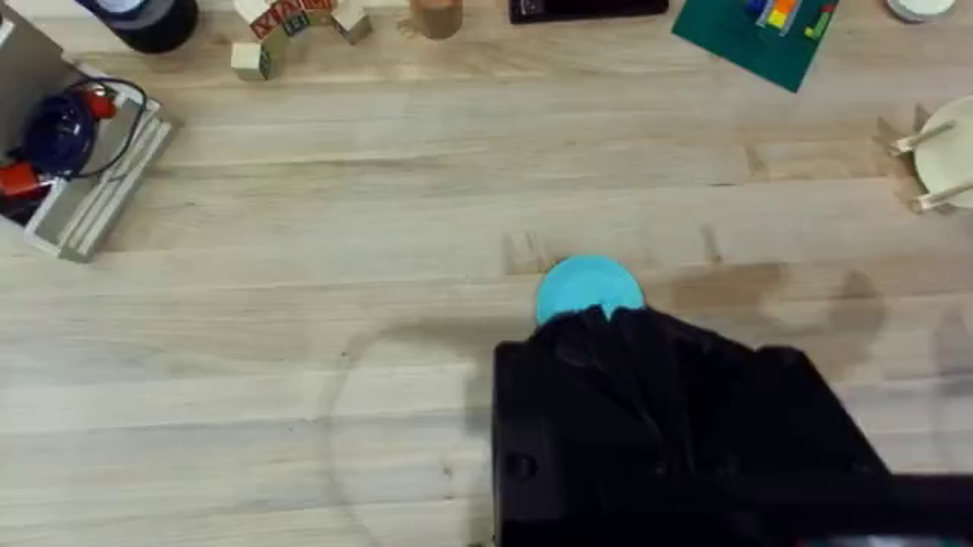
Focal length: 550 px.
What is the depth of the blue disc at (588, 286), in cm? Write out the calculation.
Actual size: about 10.7 cm
Edges: (538, 292), (636, 281)
Size in pixels = sqrt((636 - 538)^2 + (292 - 281)^2) = 99 px
Depth = focal length * actual size / size in pixels = 550 * 10.7 / 99 = 59.4 cm
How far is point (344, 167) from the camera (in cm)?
61.3
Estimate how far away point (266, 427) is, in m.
0.574
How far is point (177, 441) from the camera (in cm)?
56.9
